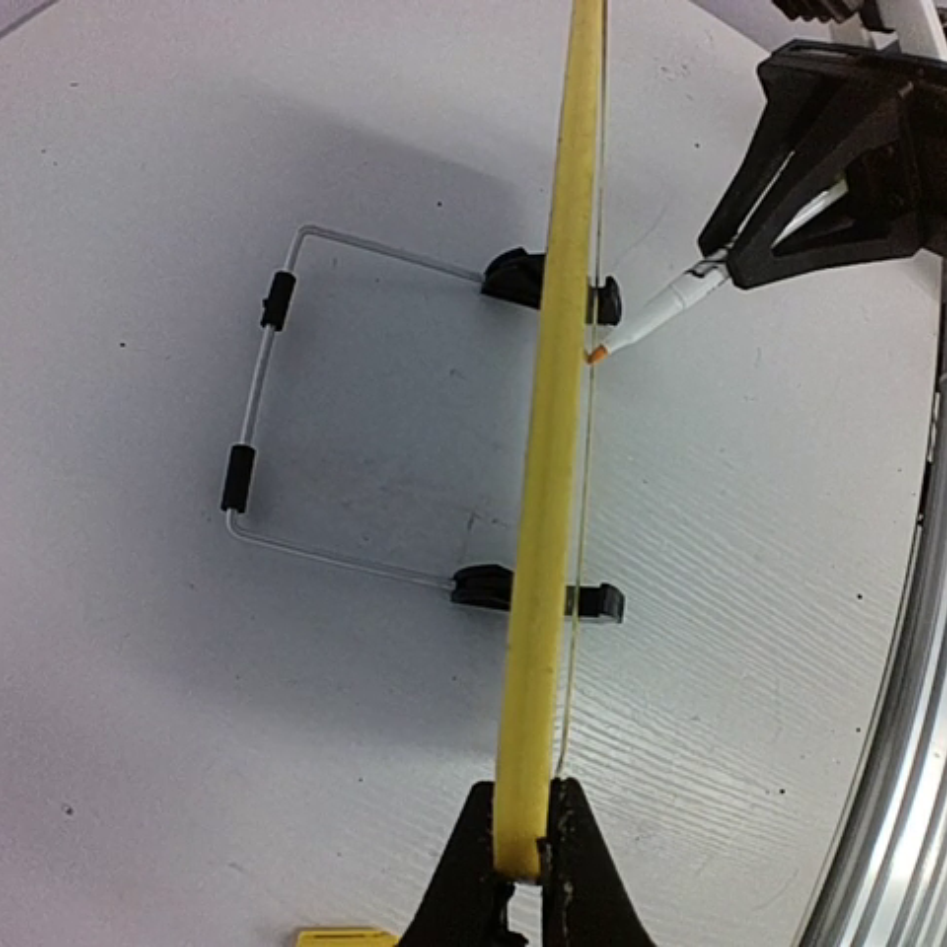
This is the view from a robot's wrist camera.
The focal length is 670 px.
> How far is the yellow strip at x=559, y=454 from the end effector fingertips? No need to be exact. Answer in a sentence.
The Euclidean distance from the gripper fingertips to the yellow strip at x=559, y=454 is 0.06m.
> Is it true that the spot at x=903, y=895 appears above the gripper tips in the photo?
No.
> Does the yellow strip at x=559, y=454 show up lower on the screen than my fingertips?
No.
